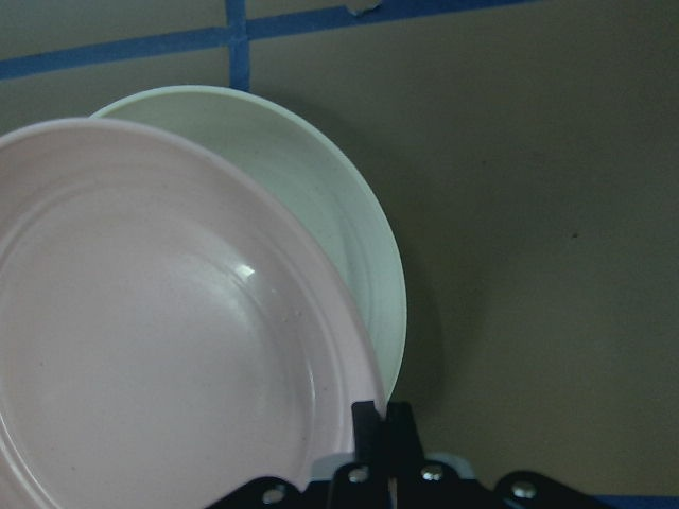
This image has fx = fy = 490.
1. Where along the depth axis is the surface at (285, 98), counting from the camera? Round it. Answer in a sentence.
Measured from the camera, the surface at (285, 98) is 0.24 meters away.
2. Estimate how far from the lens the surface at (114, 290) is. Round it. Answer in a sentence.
From the viewpoint of this photo, the surface at (114, 290) is 0.18 meters away.
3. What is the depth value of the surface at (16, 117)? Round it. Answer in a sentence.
The surface at (16, 117) appears at a camera distance of 0.27 meters.
